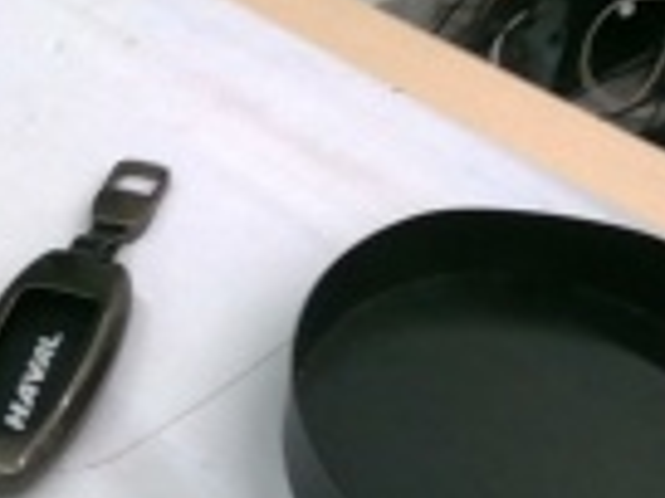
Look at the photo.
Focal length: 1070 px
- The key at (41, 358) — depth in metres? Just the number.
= 0.298
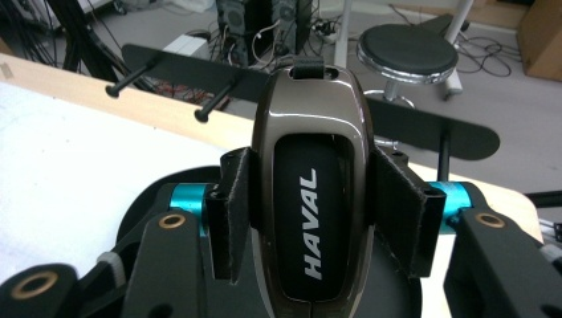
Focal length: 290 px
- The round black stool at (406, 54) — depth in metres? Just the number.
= 0.911
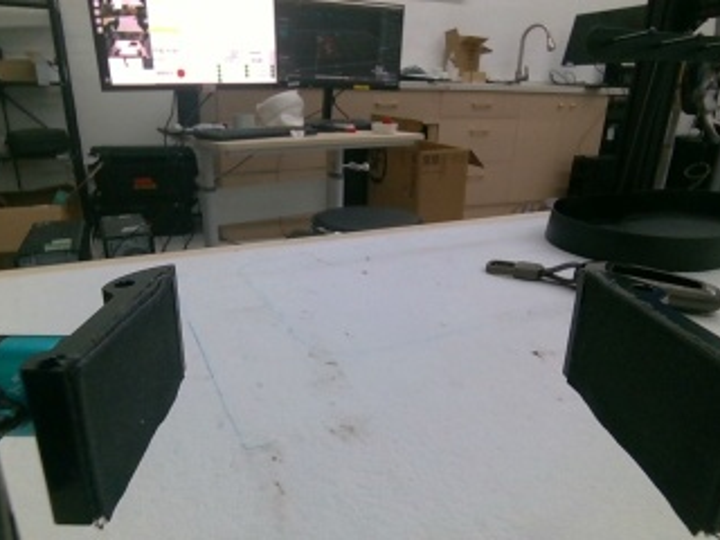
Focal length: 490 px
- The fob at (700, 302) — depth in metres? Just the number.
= 0.335
